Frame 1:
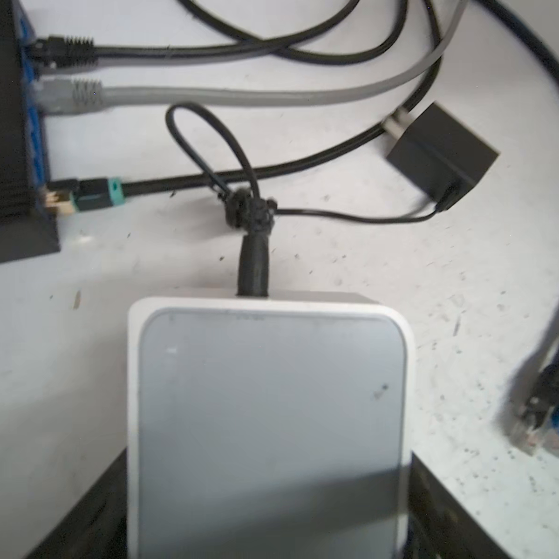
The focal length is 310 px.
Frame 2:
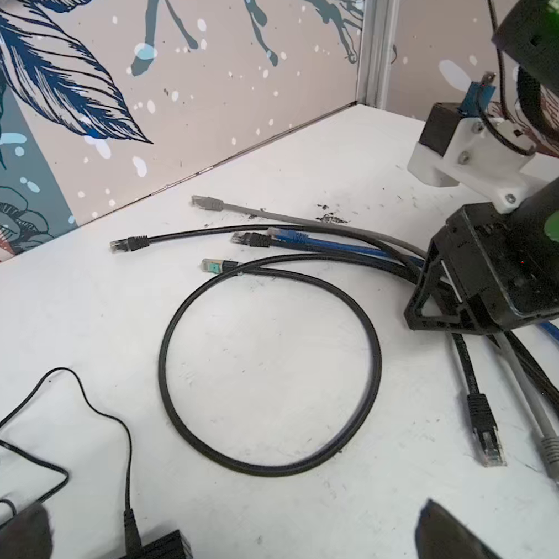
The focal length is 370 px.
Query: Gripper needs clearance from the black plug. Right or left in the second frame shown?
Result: left
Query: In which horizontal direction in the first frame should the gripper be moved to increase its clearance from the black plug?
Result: left
